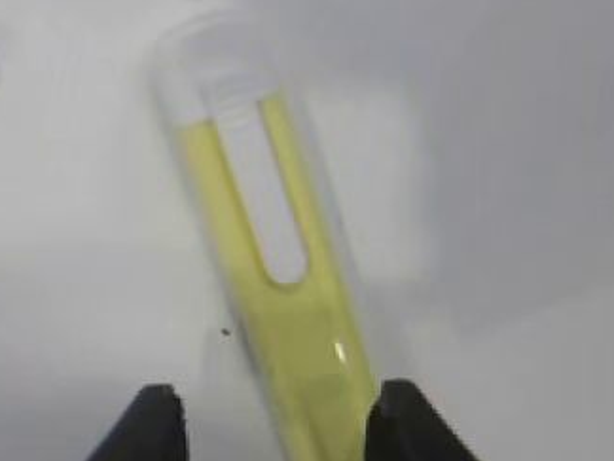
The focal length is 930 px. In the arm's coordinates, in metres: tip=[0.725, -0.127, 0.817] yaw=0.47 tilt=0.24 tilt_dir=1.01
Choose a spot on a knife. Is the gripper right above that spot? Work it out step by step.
Knife: at (270, 274)
Where the gripper would land: (250, 363)
Offset right in the image ≈ 0.003 m
Offset up in the image ≈ 0.014 m
Image right, in the arm's axes = (cos(yaw), sin(yaw)) = (cos(0.47), sin(0.47)) = (0.892, 0.453)
Image up, in the arm's axes = (-sin(yaw), cos(yaw)) = (-0.453, 0.892)
Move = offset right × image right + offset up × image up = 0.003 × (0.892, 0.453) + 0.014 × (-0.453, 0.892) = (-0.004, 0.014) m
Target = tip + move = (0.725, -0.127) + (-0.004, 0.014) = (0.721, -0.113) m
Length of the move = √((-0.004)² + 0.014²) = 0.015 m
Lined up (within 0.02 m)? 0.015 < 0.02, so yes
